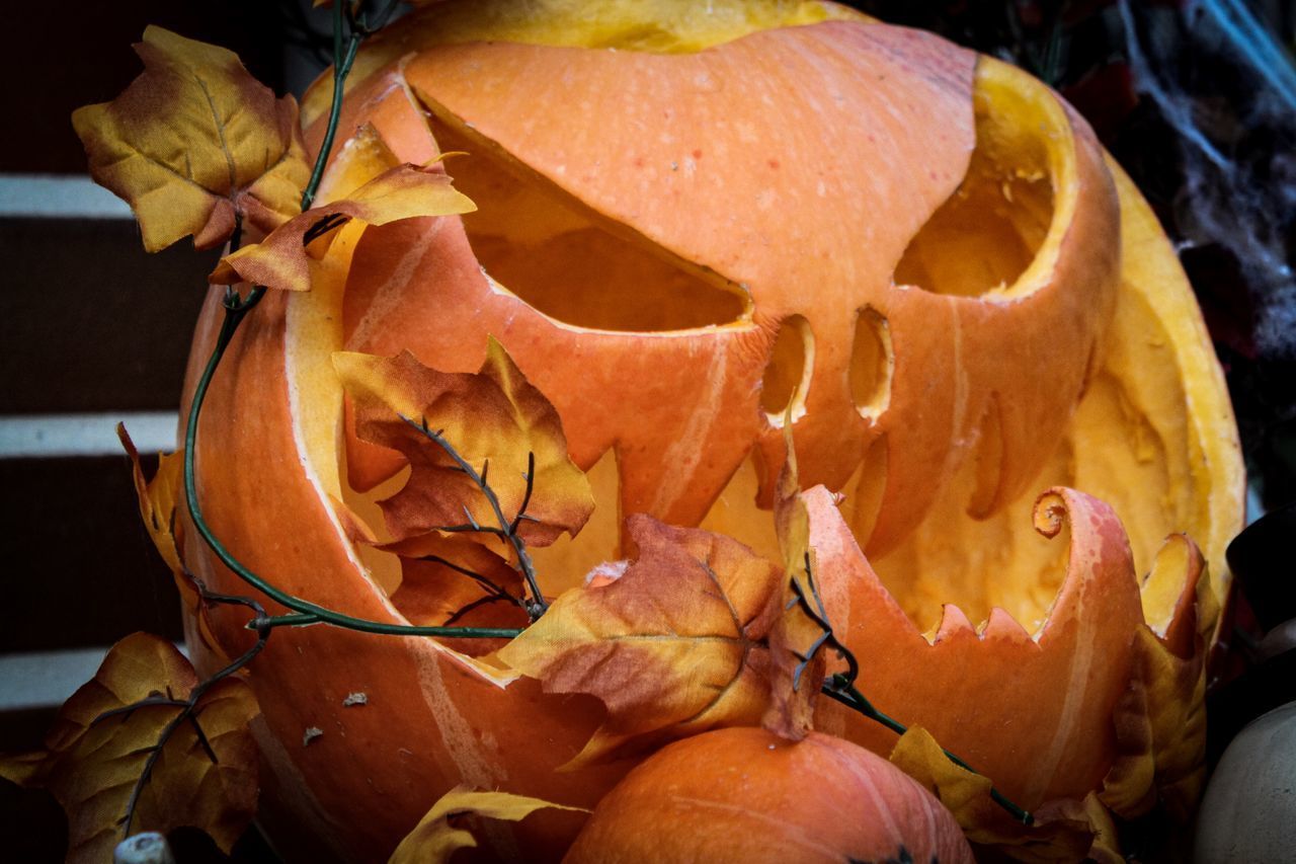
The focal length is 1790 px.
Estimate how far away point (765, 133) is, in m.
0.590
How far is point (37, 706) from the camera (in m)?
0.722
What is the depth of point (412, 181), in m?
0.534
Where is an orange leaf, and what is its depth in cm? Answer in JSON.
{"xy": [660, 640], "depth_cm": 49.5}
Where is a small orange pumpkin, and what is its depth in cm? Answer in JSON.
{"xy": [768, 806], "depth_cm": 46.2}
